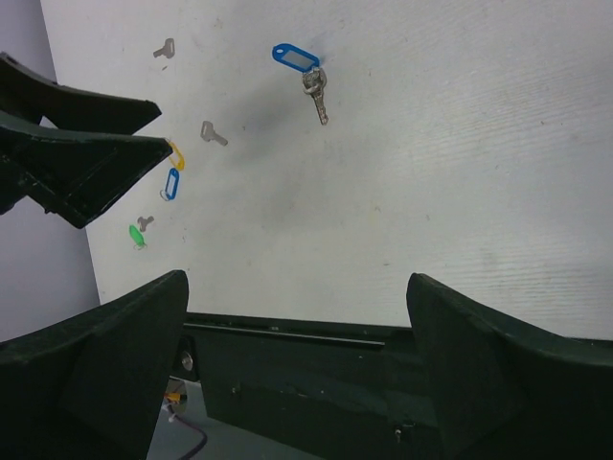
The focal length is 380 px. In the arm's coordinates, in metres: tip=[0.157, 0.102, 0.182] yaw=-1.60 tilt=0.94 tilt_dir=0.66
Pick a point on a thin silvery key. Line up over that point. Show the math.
Thin silvery key: at (313, 80)
Where the gripper would land: (459, 218)
Gap right in the picture: about -0.142 m
Gap up in the picture: about 0.115 m
Picture right, in the arm's axes = (cos(yaw), sin(yaw)) = (cos(-1.60), sin(-1.60)) = (-0.029, -1.000)
Picture up, in the arm's axes = (-sin(yaw), cos(yaw)) = (1.000, -0.029)
Move = gap right * picture right + gap up * picture up = -0.142 * (-0.029, -1.000) + 0.115 * (1.000, -0.029) = (0.119, 0.139) m
Target = tip + move = (0.157, 0.102) + (0.119, 0.139) = (0.276, 0.241) m
Distance to move = sqrt(0.119^2 + 0.139^2) = 0.183 m
Lined up before moving (within 0.02 m)? 0.183 >= 0.02, so no
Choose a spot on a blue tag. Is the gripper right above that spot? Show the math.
Blue tag: at (285, 53)
Where the gripper would land: (459, 218)
Gap right in the picture: about -0.146 m
Gap up in the picture: about 0.134 m
Picture right, in the arm's axes = (cos(yaw), sin(yaw)) = (cos(-1.60), sin(-1.60)) = (-0.029, -1.000)
Picture up, in the arm's axes = (-sin(yaw), cos(yaw)) = (1.000, -0.029)
Move = gap right * picture right + gap up * picture up = -0.146 * (-0.029, -1.000) + 0.134 * (1.000, -0.029) = (0.138, 0.142) m
Target = tip + move = (0.157, 0.102) + (0.138, 0.142) = (0.295, 0.244) m
Distance to move = sqrt(0.138^2 + 0.142^2) = 0.198 m
Lined up (within 0.02 m)? 0.198 >= 0.02, so no
